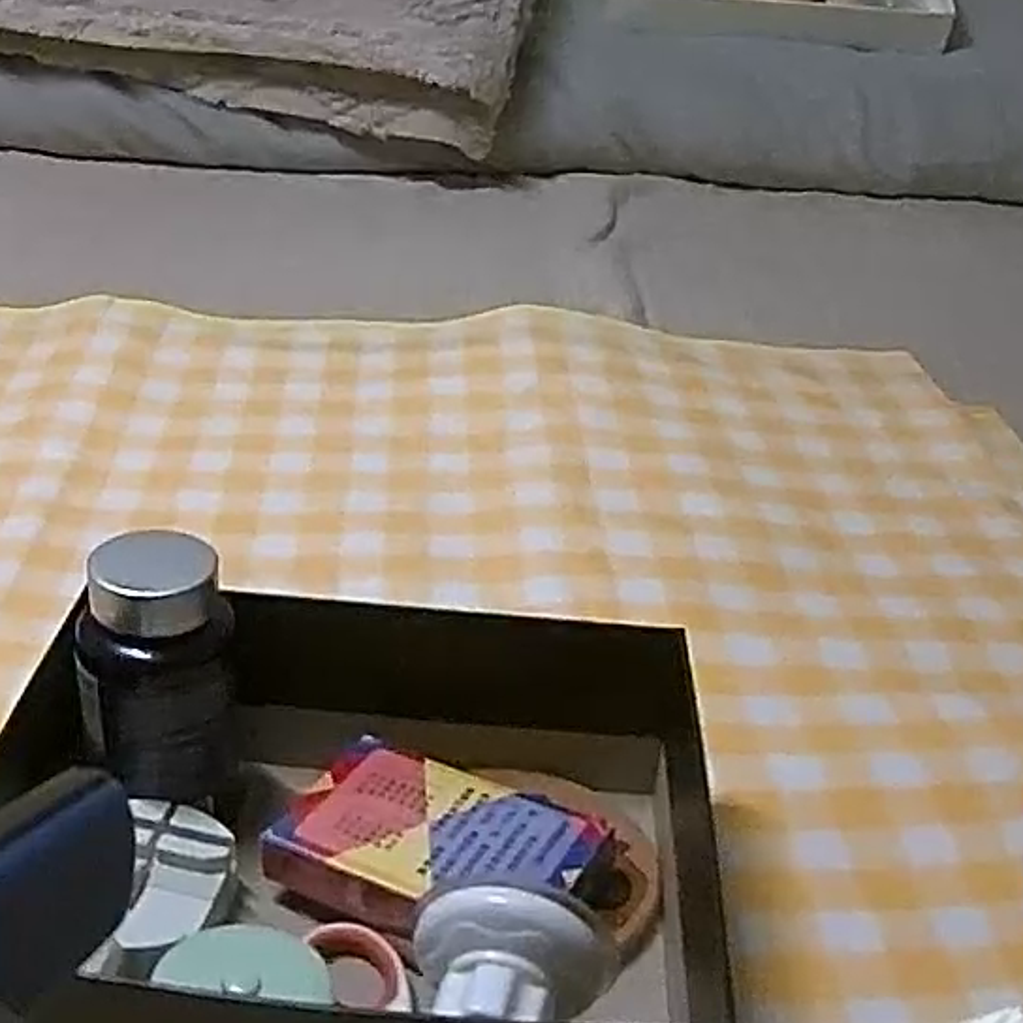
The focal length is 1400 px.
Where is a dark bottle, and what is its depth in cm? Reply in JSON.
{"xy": [153, 621], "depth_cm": 39.0}
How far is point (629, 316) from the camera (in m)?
0.881
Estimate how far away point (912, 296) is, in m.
0.962
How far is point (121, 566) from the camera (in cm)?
39.6
